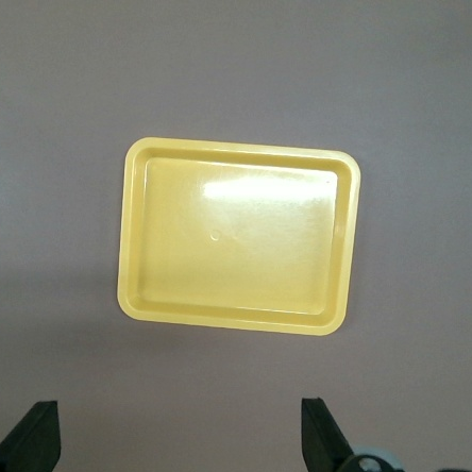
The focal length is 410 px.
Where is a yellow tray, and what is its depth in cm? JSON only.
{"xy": [236, 240], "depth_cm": 61.3}
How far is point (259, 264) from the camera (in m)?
0.614
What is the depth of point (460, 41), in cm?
57.1
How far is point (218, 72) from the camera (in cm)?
59.2
